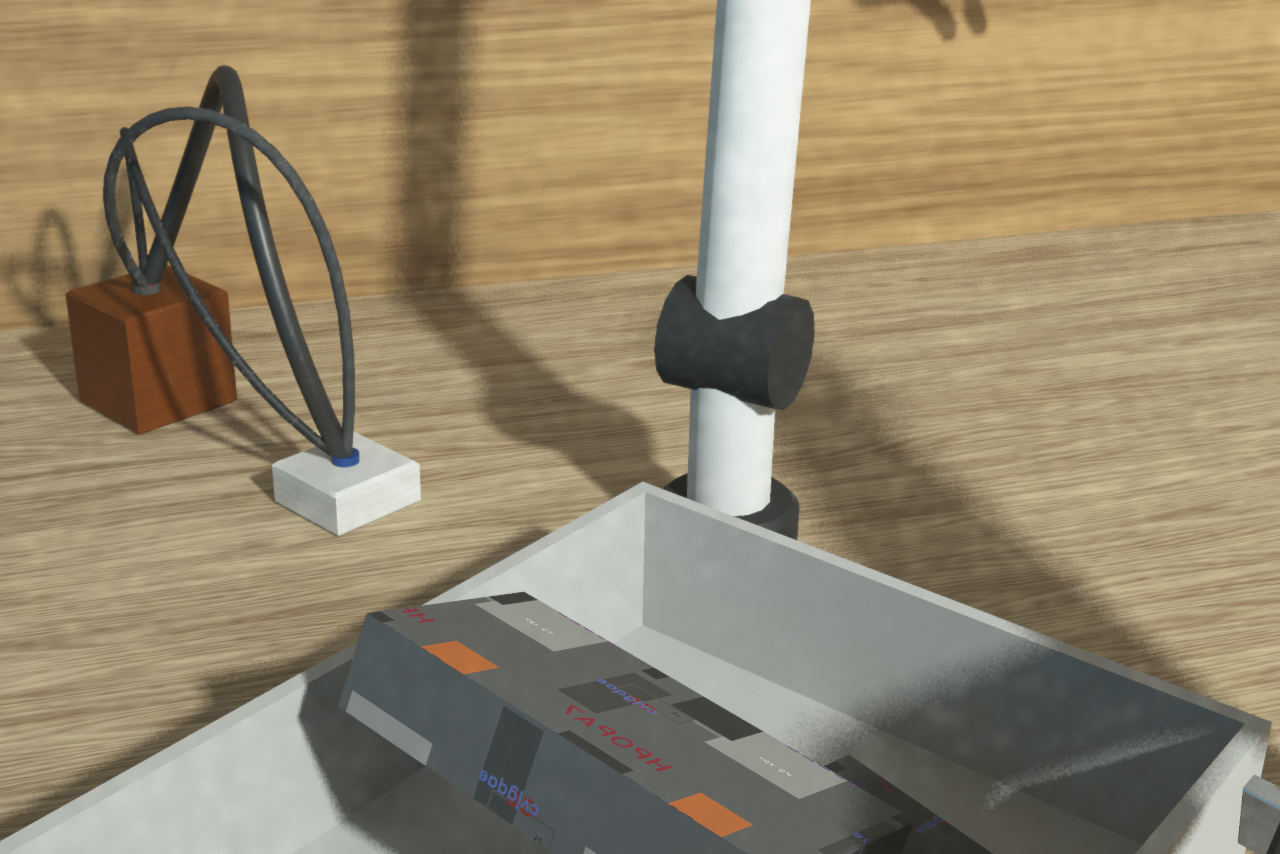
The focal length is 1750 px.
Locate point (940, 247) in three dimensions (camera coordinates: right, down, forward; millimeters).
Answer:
(231, -138, 1347)

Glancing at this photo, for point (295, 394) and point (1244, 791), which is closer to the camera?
point (1244, 791)

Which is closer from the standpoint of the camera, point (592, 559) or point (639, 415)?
point (592, 559)

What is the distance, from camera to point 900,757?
0.748m

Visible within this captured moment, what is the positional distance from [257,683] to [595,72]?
0.573 metres

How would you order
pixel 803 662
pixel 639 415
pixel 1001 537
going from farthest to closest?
1. pixel 639 415
2. pixel 1001 537
3. pixel 803 662

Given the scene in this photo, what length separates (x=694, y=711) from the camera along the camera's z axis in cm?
63.0

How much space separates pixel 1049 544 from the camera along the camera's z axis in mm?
926

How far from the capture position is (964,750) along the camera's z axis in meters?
0.740

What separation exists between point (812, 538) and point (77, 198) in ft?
1.798

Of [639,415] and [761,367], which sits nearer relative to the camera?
[761,367]

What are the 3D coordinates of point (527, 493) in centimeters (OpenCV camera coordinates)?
(-6.2, 3.7, 96.7)

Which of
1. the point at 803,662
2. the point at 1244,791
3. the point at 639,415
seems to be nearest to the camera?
the point at 1244,791

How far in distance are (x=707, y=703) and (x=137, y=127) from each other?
0.436 meters

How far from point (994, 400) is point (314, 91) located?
0.488 meters

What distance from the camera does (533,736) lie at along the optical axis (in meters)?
0.578

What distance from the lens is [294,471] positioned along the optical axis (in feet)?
3.051

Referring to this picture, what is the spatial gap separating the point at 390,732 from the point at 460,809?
0.110 m

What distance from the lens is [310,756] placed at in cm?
67.7

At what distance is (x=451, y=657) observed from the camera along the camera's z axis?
60.5cm

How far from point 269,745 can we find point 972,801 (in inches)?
11.26

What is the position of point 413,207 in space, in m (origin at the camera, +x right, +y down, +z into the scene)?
(-0.157, -0.153, 1.215)

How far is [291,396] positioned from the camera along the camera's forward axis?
1077mm
